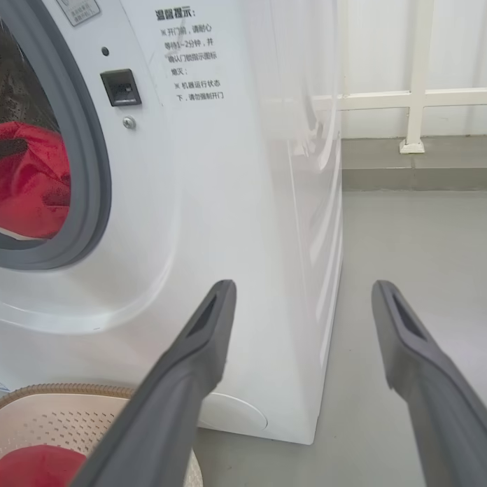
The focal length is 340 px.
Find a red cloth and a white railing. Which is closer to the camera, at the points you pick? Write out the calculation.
Red cloth: pixel (20, 186), depth ≈ 33.3 cm
White railing: pixel (475, 95), depth ≈ 97.1 cm
Comparison: 33.3 < 97.1
Answer: red cloth
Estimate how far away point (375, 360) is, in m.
0.59
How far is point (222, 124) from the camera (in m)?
0.20
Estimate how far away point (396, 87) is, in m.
1.04
